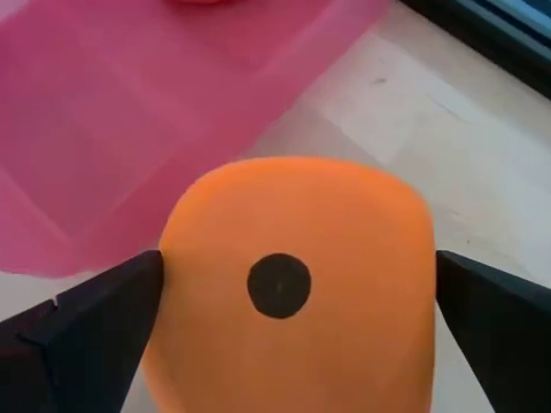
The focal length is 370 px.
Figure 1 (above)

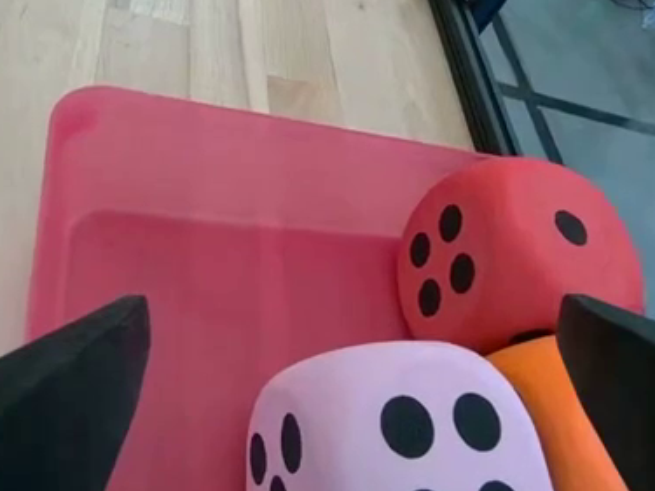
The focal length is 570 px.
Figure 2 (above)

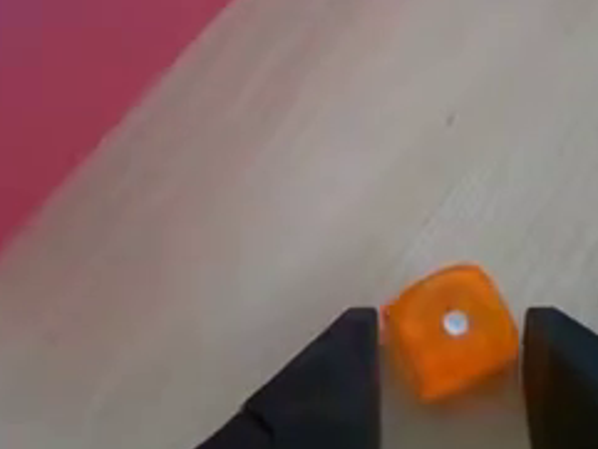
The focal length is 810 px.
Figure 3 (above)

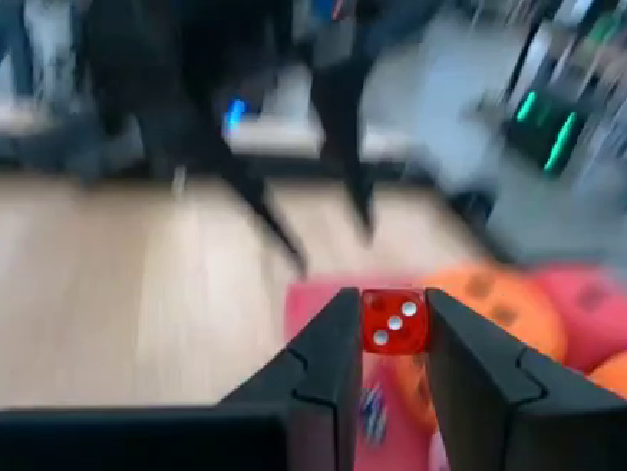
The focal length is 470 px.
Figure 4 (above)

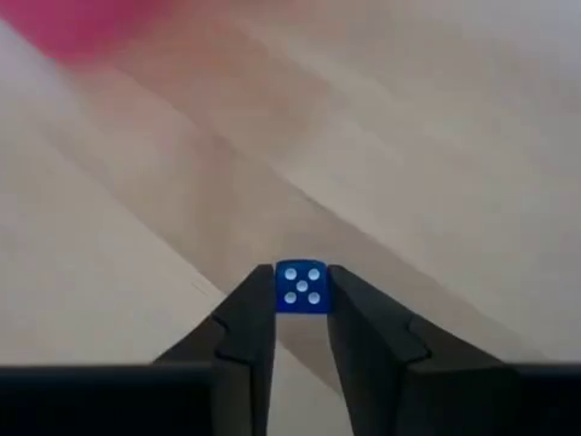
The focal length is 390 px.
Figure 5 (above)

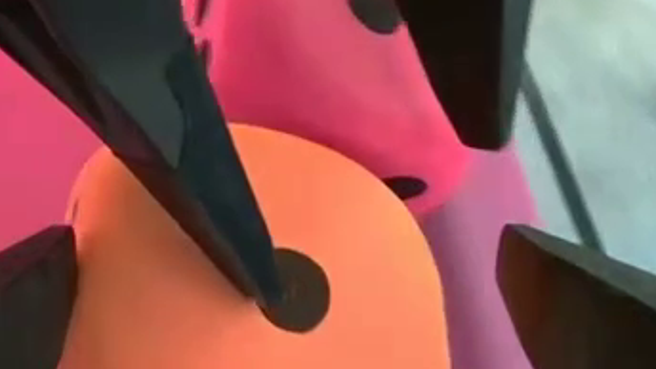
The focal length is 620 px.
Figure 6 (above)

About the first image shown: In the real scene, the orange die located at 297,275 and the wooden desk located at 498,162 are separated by 17.5 cm, point to point.
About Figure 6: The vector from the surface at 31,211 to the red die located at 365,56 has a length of 11.3 cm.
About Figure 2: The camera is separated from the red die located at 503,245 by 23.5 cm.
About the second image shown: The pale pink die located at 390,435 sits 16.4 cm from the camera.
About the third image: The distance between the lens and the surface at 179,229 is 12.2 cm.
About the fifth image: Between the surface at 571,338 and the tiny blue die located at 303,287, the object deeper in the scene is the surface at 571,338.
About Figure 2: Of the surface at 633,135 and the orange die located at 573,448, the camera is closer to the orange die located at 573,448.
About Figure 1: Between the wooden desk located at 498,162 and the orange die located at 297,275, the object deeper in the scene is the wooden desk.
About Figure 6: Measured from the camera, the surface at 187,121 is 9.3 cm away.
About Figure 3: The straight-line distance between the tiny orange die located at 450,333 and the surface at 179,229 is 4.3 cm.
